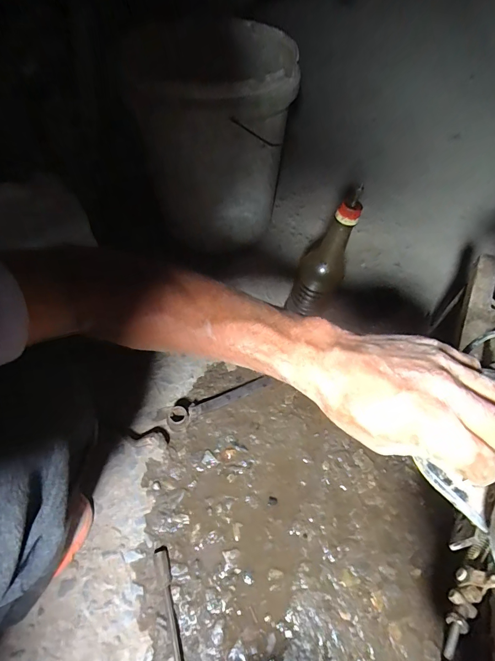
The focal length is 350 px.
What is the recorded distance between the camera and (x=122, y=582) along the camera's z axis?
1.635ft

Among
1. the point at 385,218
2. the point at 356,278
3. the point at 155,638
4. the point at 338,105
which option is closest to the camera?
the point at 155,638

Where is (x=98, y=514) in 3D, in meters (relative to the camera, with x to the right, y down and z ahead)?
(-0.227, 0.281, 0.540)

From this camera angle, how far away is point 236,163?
74.1 centimetres

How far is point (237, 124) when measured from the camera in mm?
637

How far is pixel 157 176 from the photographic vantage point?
79.0 cm

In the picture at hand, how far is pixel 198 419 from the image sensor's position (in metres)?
0.62

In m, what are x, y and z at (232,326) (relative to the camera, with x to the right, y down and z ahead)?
(-0.011, -0.003, 0.266)

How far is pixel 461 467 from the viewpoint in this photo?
8.56 inches

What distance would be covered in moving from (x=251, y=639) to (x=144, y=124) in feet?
2.63

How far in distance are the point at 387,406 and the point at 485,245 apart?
0.91 m

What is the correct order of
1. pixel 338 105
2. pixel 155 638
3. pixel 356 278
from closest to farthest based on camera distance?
pixel 155 638 → pixel 356 278 → pixel 338 105

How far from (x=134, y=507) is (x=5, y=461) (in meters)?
0.39

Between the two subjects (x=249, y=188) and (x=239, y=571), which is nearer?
(x=239, y=571)

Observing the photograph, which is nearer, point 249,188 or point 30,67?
point 30,67

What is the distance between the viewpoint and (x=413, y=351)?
24.3cm

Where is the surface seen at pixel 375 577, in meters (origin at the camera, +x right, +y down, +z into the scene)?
(0.182, 0.351, 0.503)

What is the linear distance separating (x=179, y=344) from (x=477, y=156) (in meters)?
1.63

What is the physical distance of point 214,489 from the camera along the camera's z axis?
0.57 metres

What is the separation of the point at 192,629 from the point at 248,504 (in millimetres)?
169

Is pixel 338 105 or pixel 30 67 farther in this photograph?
pixel 338 105

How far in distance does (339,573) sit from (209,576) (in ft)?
0.61

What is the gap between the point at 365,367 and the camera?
0.788ft
